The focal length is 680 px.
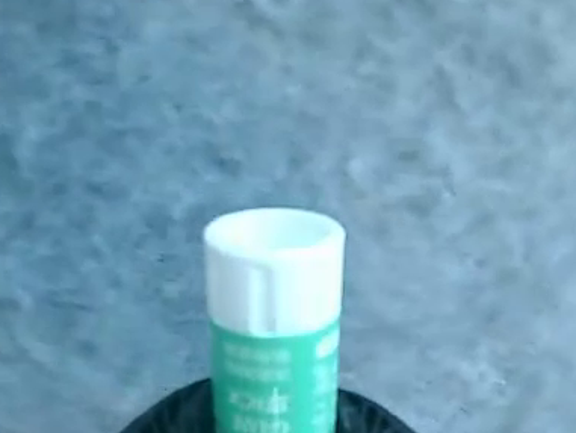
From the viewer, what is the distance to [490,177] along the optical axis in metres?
0.15

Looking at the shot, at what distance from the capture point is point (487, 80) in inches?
6.07

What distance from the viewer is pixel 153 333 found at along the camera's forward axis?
0.479 feet

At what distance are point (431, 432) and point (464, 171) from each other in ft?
0.19

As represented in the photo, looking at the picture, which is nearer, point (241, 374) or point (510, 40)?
point (241, 374)

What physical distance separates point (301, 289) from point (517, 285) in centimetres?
7.1

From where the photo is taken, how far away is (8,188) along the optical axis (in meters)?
0.14

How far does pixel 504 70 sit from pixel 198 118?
0.226ft

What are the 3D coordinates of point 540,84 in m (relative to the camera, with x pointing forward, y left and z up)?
(0.155, -0.057, 0.030)

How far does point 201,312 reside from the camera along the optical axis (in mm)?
147

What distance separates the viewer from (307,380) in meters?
0.10

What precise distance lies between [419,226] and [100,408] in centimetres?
8.0

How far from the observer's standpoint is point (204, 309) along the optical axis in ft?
0.48

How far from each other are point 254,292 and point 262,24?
7.2cm

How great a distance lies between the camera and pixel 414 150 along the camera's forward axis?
0.15m

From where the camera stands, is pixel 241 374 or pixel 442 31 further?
pixel 442 31

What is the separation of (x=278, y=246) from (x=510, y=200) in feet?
0.23

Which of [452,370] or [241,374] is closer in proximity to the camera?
[241,374]

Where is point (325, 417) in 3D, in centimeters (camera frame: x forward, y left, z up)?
(10.9, -0.6, -3.3)

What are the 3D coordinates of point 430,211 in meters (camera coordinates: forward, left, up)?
(0.152, -0.032, 0.001)

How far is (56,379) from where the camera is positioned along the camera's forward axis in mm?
144
